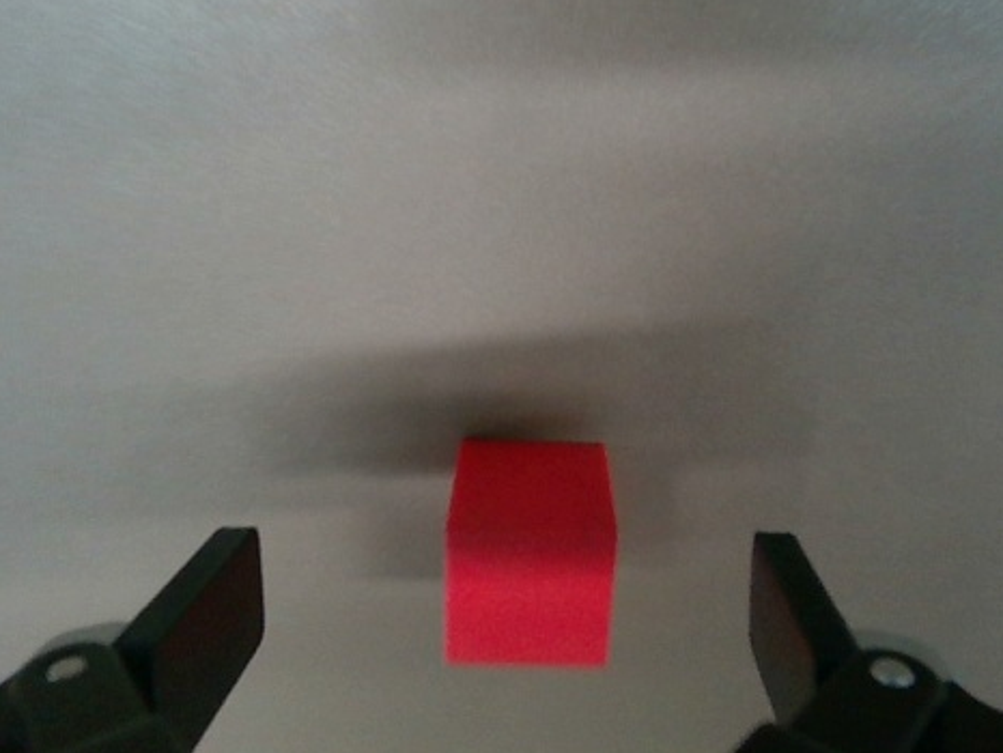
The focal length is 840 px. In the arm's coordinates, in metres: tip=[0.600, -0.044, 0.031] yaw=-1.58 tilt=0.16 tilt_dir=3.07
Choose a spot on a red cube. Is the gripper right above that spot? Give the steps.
Red cube: at (532, 515)
Going straight down, the gripper lands at: (503, 582)
Error right in the image ≈ 0.006 m
Error up in the image ≈ 0.012 m
Image right, in the arm's axes = (cos(yaw), sin(yaw)) = (cos(-1.58), sin(-1.58)) = (-0.009, -1.000)
Image up, in the arm's axes = (-sin(yaw), cos(yaw)) = (1.000, -0.009)
Move = error right × image right + error up × image up = 0.006 × (-0.009, -1.000) + 0.012 × (1.000, -0.009) = (0.012, -0.006) m
New position = tip + move = (0.600, -0.044) + (0.012, -0.006) = (0.612, -0.050) m
Distance to move = √(0.012² + (-0.006)²) = 0.013 m
Lined up (within 0.02 m)? 0.013 < 0.02, so yes
